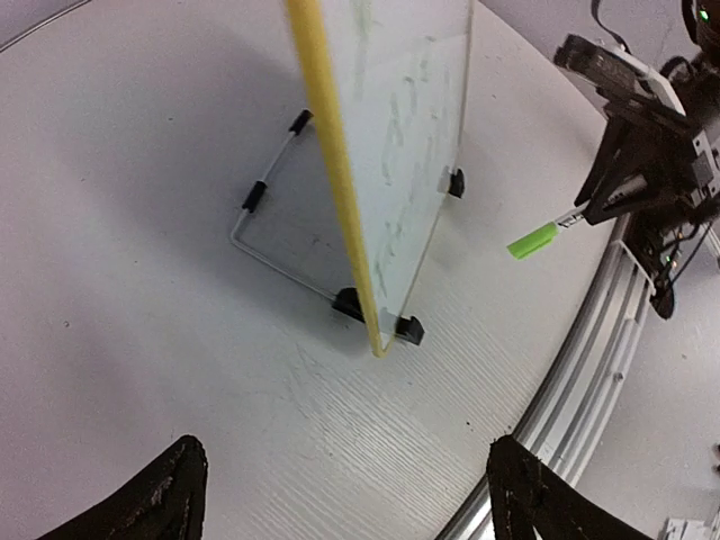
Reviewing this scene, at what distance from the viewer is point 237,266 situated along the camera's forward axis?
29.2 centimetres

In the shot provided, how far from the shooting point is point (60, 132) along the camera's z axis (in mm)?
284

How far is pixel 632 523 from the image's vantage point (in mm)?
293

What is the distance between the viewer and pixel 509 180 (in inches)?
15.94

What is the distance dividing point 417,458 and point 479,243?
0.21 meters

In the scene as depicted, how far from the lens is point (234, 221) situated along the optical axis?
0.995 feet

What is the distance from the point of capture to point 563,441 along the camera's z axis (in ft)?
1.00

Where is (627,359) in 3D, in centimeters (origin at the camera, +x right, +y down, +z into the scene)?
(32.4, 11.3, 35.8)

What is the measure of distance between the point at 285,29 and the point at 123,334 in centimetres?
37.6

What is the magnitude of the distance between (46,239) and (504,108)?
0.53 metres

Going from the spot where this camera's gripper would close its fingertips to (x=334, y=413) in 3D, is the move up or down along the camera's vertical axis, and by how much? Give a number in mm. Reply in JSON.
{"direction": "down", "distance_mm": 61}

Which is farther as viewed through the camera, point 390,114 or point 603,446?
point 603,446

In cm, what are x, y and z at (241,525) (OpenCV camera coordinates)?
(-7.9, 19.1, 22.6)

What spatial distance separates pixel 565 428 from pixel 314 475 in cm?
24.3

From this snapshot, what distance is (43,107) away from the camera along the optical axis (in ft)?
0.94

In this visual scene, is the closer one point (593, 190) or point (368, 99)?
point (368, 99)

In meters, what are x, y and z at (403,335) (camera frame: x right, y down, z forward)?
(0.041, 0.056, 0.292)

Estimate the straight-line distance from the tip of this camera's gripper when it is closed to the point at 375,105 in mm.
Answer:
100

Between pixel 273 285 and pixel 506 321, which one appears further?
pixel 506 321

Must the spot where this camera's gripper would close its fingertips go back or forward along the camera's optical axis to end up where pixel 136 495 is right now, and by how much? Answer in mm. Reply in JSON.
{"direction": "back", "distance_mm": 34}

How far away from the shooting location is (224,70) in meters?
0.35

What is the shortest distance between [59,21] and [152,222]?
0.35 meters

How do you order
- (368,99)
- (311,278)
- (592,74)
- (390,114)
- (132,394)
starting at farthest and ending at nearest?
(311,278) → (132,394) → (592,74) → (390,114) → (368,99)

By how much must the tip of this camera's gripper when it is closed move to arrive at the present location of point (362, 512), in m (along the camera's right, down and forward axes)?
(0.009, 0.139, 0.158)

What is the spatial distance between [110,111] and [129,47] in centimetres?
9.9

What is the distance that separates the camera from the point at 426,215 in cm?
27.1

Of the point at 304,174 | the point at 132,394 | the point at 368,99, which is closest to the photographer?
the point at 368,99
